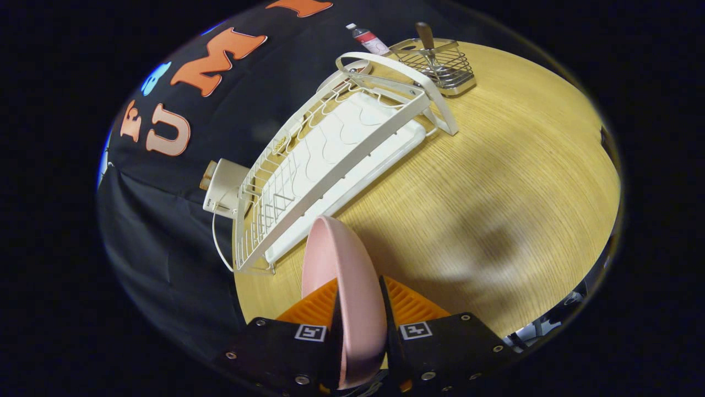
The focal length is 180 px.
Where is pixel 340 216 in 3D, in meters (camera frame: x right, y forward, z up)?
(-0.023, 0.242, -0.017)

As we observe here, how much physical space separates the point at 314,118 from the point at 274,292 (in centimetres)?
50.1

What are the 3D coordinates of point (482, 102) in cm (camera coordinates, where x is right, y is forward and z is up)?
(16.4, 15.2, 15.5)

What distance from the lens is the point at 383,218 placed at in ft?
0.652

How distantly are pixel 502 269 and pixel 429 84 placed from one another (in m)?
0.184

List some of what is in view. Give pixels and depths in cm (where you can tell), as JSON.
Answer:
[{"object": "white dish rack", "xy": [330, 160], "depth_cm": 29.5}, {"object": "wire basket", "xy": [440, 66]}, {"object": "spoon", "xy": [426, 42]}, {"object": "plate", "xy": [346, 286], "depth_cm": 8.4}, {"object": "wooden table", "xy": [496, 193], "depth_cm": 12.5}]

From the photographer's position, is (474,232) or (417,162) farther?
(417,162)

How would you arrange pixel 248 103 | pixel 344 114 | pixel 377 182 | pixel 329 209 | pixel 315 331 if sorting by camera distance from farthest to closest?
pixel 248 103, pixel 344 114, pixel 329 209, pixel 377 182, pixel 315 331

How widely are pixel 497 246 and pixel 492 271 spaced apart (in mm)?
24

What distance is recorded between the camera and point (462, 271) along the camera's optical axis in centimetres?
12.5

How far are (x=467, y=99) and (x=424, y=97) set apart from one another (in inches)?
4.67

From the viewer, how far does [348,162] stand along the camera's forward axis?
158 mm

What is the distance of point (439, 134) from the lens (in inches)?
7.20

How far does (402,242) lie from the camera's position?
174 mm

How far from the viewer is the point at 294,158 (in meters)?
0.386

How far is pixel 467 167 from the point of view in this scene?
150 millimetres

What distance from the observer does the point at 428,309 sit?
0.261ft

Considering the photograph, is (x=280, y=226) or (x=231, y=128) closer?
(x=280, y=226)
